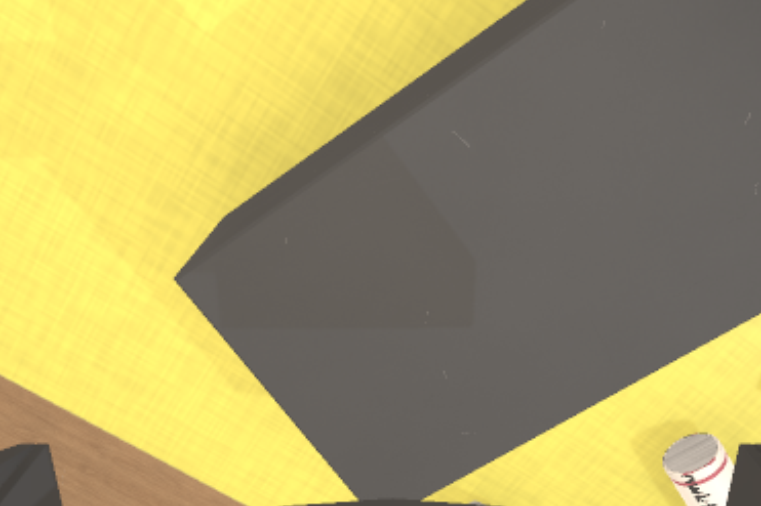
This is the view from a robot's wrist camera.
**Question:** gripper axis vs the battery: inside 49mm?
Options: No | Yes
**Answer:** No

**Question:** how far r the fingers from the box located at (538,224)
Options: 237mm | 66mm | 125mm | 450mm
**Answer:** 66mm

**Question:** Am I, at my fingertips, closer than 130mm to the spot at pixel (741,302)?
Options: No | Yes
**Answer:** Yes

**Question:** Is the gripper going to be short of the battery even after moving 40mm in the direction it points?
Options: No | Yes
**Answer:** Yes

